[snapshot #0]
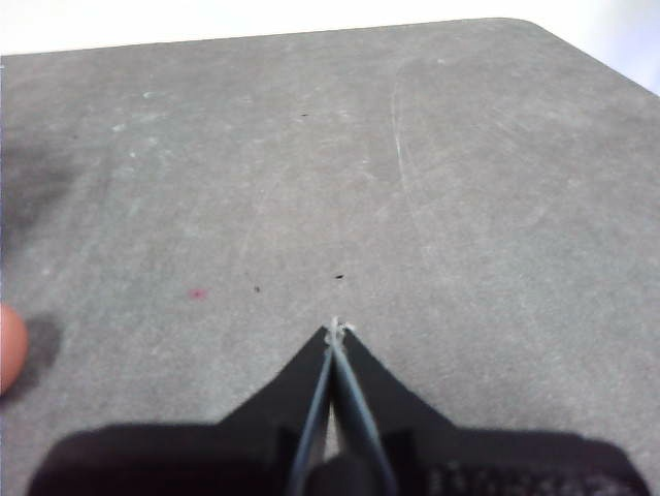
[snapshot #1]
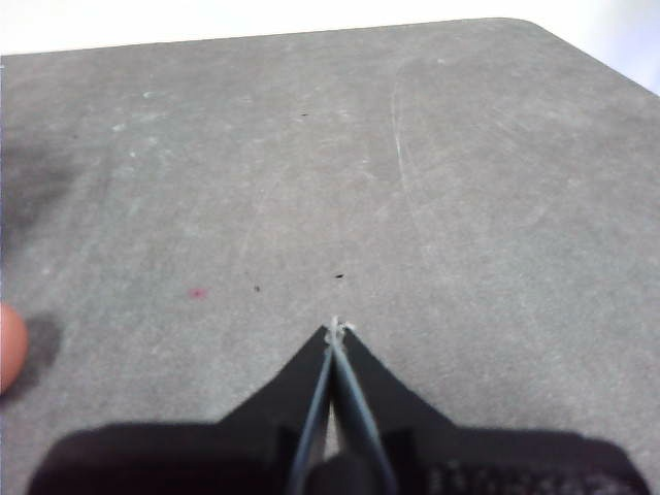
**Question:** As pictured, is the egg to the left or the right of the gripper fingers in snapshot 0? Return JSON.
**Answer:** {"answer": "left"}

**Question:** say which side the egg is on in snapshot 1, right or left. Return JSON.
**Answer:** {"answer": "left"}

